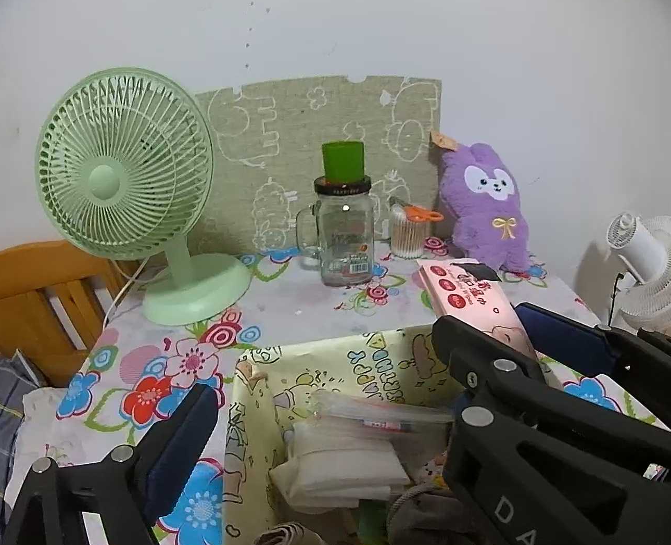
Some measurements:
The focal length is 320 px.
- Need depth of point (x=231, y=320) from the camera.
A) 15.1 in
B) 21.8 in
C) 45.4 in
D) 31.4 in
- A) 15.1 in
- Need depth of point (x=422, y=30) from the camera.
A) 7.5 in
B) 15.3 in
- B) 15.3 in
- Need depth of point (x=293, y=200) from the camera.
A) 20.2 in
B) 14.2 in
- A) 20.2 in
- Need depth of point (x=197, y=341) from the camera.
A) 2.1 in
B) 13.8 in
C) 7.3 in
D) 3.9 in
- B) 13.8 in
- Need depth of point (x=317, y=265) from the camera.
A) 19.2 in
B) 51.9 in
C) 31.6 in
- A) 19.2 in
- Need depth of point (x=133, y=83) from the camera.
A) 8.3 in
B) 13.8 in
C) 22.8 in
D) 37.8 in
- A) 8.3 in
